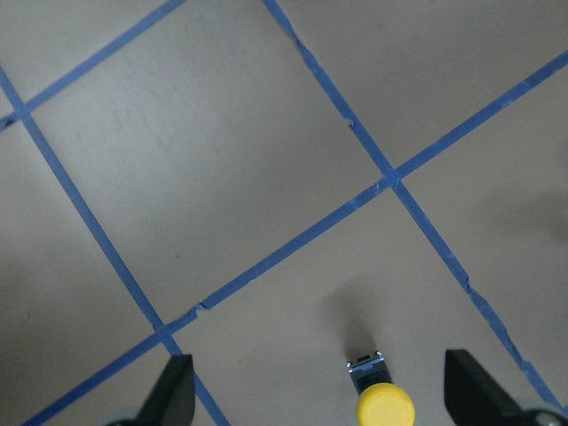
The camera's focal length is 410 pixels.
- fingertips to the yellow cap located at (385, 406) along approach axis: 4.3 in
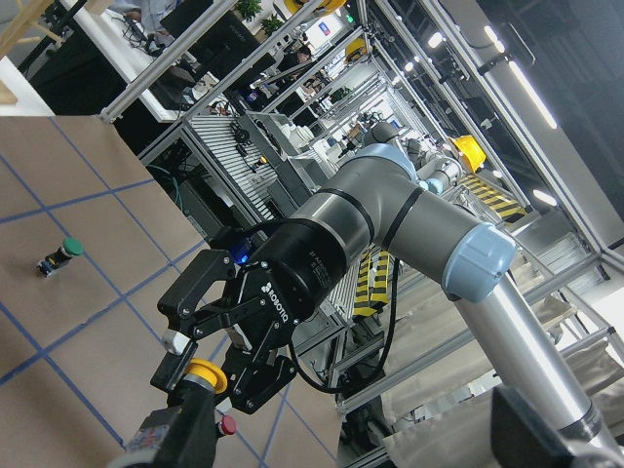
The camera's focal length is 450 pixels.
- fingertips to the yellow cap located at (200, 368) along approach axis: 7.4 in
